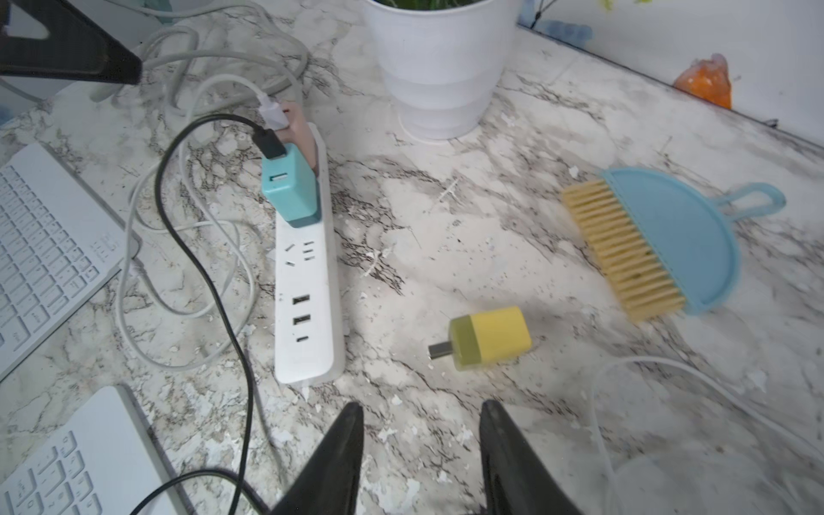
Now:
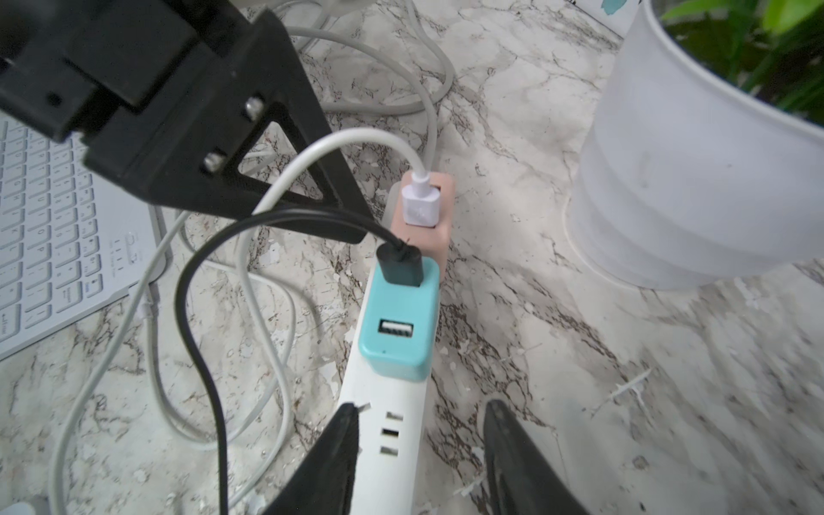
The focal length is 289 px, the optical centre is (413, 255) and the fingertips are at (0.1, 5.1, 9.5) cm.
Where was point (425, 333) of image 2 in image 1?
[293, 174]
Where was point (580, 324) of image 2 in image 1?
[416, 172]
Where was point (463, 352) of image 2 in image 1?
[351, 212]
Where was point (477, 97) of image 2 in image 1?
[328, 62]
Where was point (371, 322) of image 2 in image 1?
[266, 179]
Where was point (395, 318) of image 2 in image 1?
[277, 174]
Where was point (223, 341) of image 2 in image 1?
[198, 268]
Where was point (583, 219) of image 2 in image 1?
[399, 110]
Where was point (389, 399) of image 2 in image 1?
[303, 237]
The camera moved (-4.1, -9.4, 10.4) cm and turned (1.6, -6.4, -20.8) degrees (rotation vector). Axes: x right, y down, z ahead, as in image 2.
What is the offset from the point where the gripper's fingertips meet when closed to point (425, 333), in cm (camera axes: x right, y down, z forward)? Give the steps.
In image 1: (293, 174)
Lens distortion: small, but non-square pixels can throw off triangulation
Estimated depth ≈ 10.3 cm
Right of the camera ≈ 0.4 cm
Down from the camera ≈ 2.6 cm
Offset = (right, down, depth) − fingertips = (0.4, 2.6, 10.3) − (0.1, 5.1, 9.5) = (0.3, -2.5, 0.8) cm
Would closing now pinch that exact spot? no
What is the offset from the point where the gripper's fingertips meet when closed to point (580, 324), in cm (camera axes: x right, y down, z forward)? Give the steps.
In image 1: (416, 172)
Lens distortion: small, but non-square pixels can throw off triangulation
Estimated depth ≈ 17.3 cm
Right of the camera ≈ 10.0 cm
Down from the camera ≈ 3.9 cm
Offset = (right, down, depth) − fingertips = (10.0, 3.9, 17.3) − (0.1, 5.1, 9.5) = (9.9, -1.2, 7.8) cm
Would closing now pinch that exact spot? no
